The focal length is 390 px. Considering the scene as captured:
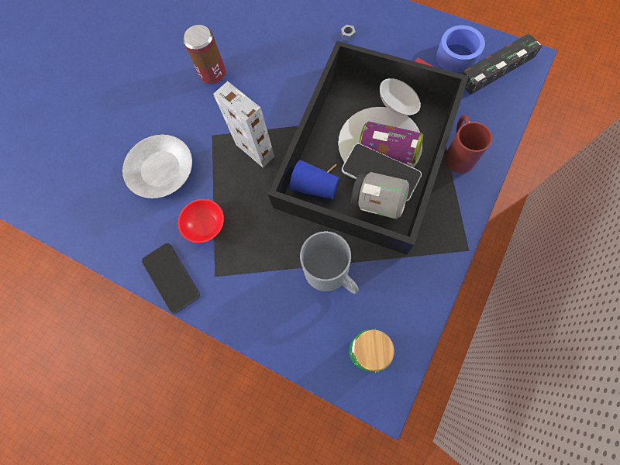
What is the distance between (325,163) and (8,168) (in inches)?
29.17

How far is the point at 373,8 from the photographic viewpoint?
1008 mm

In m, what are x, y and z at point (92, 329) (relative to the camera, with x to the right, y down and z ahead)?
(-0.799, 0.357, 1.448)

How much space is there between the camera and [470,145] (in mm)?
856

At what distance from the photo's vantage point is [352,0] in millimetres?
1020

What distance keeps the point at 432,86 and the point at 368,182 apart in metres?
0.332

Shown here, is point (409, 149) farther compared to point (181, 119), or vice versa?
point (181, 119)

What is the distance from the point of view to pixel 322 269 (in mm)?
805

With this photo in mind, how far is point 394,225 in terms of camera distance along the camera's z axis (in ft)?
2.710

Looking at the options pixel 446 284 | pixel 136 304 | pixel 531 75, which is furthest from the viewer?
pixel 136 304

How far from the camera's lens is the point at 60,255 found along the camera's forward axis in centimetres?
154.3

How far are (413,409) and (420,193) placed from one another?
827 millimetres

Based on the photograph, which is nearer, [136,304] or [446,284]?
[446,284]

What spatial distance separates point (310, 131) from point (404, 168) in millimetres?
232

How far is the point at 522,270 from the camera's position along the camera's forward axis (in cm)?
120.7

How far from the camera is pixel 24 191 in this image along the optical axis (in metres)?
0.902

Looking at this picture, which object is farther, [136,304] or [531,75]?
[136,304]

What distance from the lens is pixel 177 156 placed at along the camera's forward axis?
2.956 feet

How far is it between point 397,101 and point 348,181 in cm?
22.0

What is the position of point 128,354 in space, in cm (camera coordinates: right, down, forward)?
(-65.2, 43.8, 141.5)

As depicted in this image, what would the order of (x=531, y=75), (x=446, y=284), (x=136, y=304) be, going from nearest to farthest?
(x=446, y=284) → (x=531, y=75) → (x=136, y=304)

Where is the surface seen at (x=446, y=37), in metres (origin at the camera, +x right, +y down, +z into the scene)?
(0.314, -0.450, 0.911)

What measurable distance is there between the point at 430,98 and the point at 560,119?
40.46 inches
